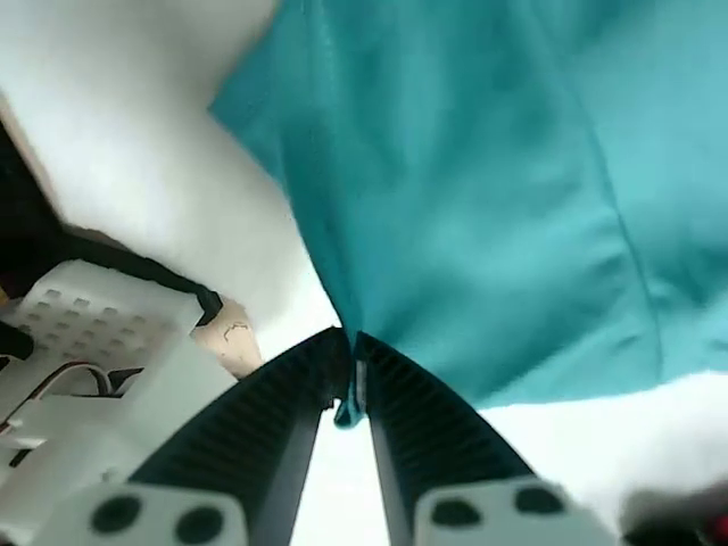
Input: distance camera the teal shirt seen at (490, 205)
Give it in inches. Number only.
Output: 6.2
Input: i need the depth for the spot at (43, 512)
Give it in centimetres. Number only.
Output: 14.4
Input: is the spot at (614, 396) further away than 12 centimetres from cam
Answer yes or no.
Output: Yes.
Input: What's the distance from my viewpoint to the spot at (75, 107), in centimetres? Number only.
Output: 16.7
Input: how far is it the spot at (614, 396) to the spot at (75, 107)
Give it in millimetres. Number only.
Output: 214
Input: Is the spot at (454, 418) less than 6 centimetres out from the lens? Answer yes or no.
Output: No.
